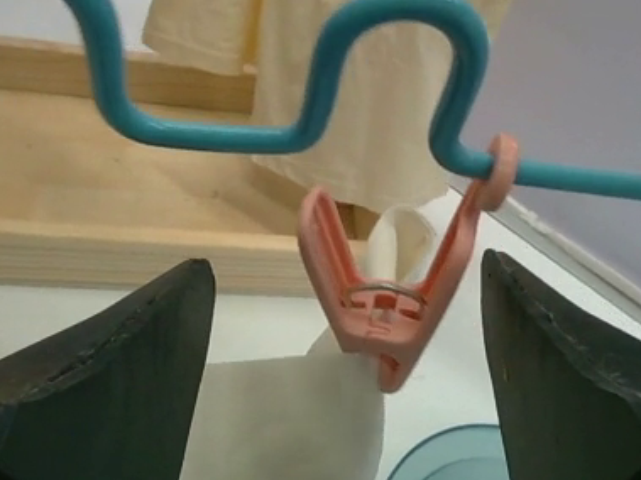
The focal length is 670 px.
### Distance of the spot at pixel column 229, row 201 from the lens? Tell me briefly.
The spot at pixel column 229, row 201 sits 575 millimeters from the camera.

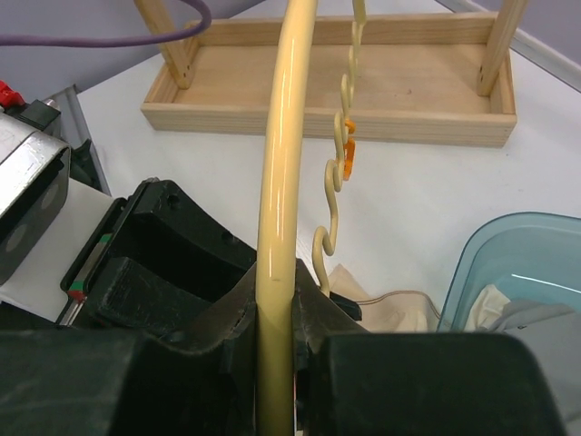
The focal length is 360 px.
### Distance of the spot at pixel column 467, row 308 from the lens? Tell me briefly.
The spot at pixel column 467, row 308 sits 386 millimeters from the camera.

